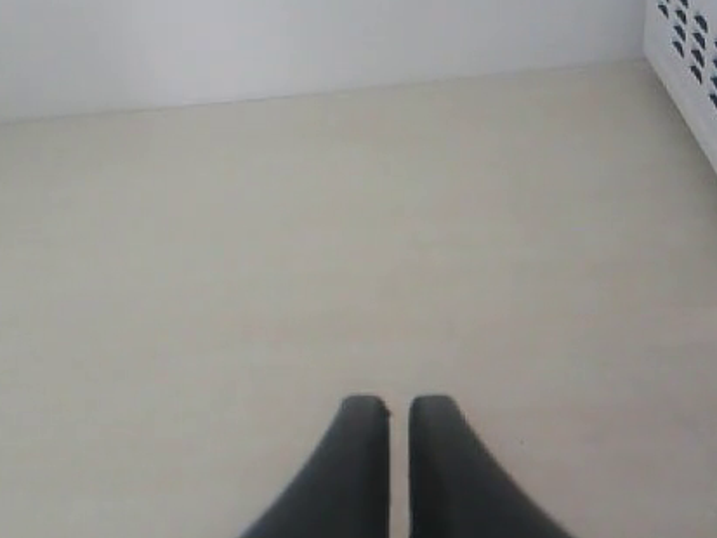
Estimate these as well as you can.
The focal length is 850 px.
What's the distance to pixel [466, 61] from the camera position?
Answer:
approximately 25.1 inches
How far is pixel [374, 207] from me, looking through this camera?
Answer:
approximately 20.2 inches
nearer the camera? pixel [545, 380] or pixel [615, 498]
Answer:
pixel [615, 498]
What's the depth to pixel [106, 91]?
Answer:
approximately 26.5 inches
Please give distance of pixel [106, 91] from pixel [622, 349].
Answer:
approximately 18.2 inches
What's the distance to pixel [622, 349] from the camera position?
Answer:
approximately 15.0 inches
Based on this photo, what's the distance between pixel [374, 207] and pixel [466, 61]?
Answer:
approximately 7.4 inches
